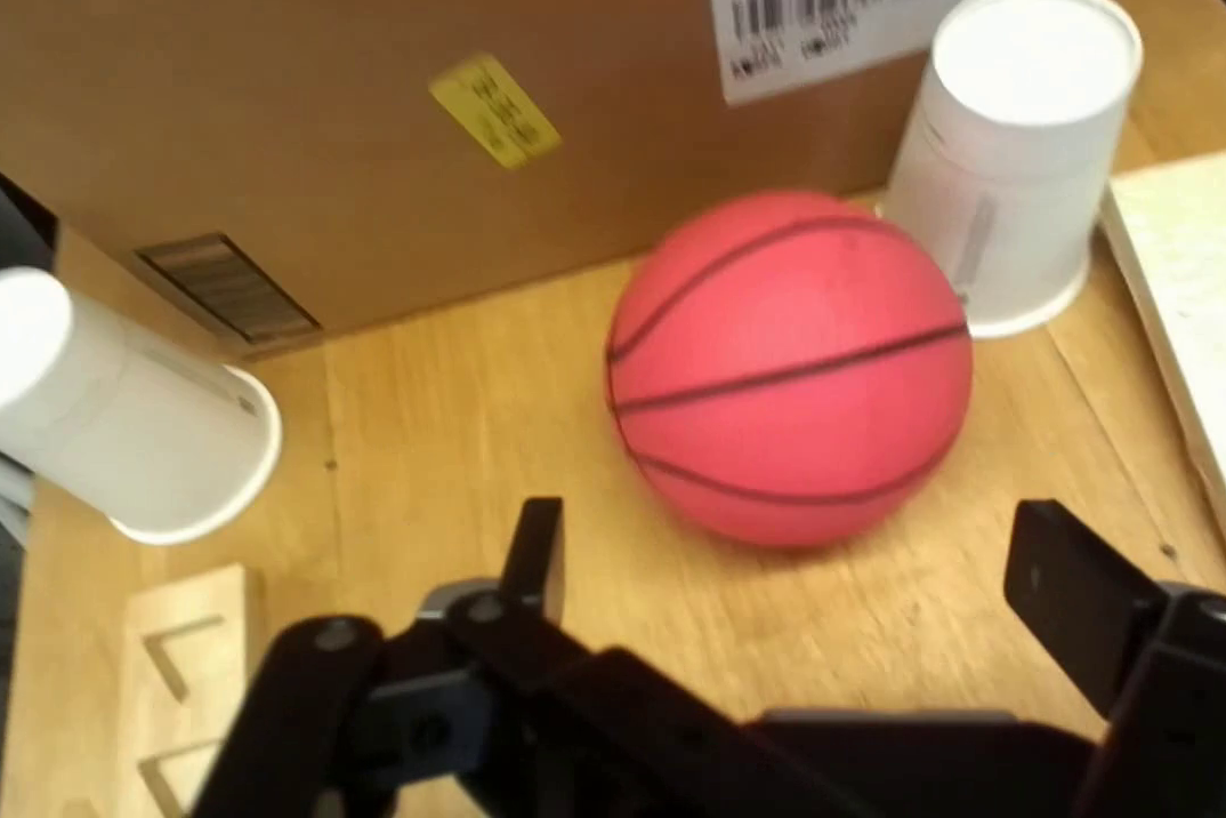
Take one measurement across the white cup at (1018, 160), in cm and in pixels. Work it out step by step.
True size ≈ 7.0 cm
Endpoints: (905, 131), (1105, 184)
Size in pixels = √((1105 − 905)² + (184 − 131)²) = 207 px
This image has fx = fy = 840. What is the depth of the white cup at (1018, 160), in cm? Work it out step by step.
Depth = focal length × true size / size in pixels = 840 × 7.0 / 207 = 28.4 cm
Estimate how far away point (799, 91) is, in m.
0.316
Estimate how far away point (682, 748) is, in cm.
8.2
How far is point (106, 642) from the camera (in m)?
0.358
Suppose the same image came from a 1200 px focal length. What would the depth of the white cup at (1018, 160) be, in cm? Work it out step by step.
Depth = focal length × true size / size in pixels = 1200 × 7.0 / 207 = 40.6 cm
